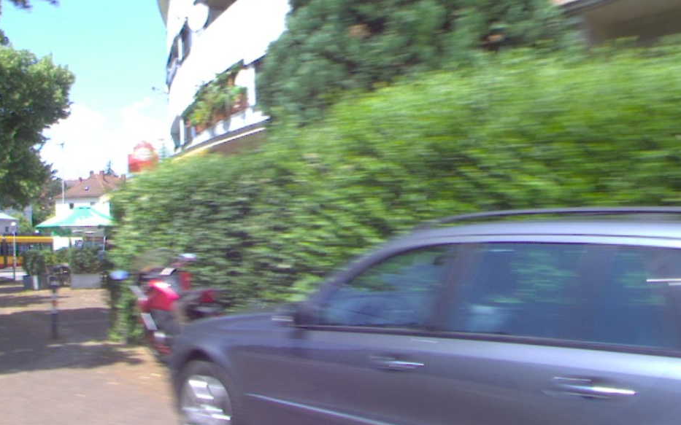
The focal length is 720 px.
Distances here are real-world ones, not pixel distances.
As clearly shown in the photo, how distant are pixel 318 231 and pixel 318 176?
0.47m

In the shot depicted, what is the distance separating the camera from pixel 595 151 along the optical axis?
4.74 metres

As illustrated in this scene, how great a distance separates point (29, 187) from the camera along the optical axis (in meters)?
29.5

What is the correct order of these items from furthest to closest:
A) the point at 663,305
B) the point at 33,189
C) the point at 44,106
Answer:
the point at 44,106 > the point at 33,189 > the point at 663,305

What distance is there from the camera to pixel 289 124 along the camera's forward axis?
7155mm

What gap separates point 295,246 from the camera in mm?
6354

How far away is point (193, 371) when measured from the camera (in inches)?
182

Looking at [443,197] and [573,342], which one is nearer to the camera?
[573,342]

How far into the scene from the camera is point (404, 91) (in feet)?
21.7

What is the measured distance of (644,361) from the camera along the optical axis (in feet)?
8.36

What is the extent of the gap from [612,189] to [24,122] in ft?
106

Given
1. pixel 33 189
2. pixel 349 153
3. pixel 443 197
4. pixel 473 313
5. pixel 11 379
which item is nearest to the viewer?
pixel 473 313

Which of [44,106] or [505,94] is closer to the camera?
[505,94]

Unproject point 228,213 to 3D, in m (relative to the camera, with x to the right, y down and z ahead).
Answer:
(-1.17, 0.00, 7.33)

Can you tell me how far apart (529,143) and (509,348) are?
2398mm

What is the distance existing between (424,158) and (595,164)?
1274 mm

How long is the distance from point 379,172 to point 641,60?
6.33 ft

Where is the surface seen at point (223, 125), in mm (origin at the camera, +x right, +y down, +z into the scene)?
(-3093, -2211, 18839)

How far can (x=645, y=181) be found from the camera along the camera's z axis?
454 centimetres

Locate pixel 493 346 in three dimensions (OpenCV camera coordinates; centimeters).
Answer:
(60, 51, 287)

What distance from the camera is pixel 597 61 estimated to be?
5067 millimetres

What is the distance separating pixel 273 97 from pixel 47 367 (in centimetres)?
381

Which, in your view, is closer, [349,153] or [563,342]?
[563,342]
